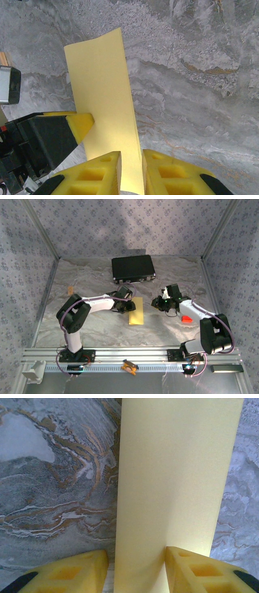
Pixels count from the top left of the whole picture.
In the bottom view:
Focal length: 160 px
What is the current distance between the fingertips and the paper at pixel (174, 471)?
Approximately 0.053 metres.
